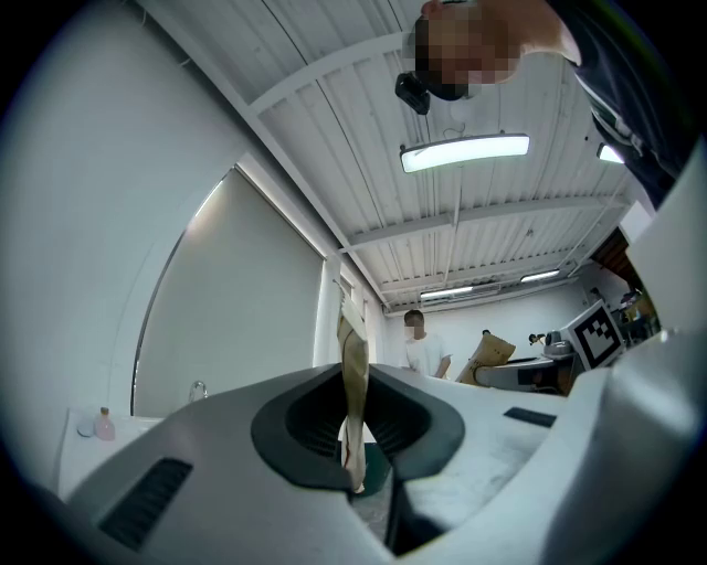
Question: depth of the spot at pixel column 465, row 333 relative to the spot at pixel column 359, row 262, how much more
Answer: Looks like 1.23 metres.

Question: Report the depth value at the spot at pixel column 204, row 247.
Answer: Around 0.86 metres.

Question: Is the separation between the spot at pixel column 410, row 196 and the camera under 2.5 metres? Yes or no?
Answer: Yes.

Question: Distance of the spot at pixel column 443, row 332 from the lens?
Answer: It's about 4.16 metres away.

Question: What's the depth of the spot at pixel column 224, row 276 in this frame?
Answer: That's 0.98 metres.

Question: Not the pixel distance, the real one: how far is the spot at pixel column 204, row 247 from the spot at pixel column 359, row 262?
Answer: Best guess: 2.14 metres.

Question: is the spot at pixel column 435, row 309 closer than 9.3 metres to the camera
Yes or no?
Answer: Yes.

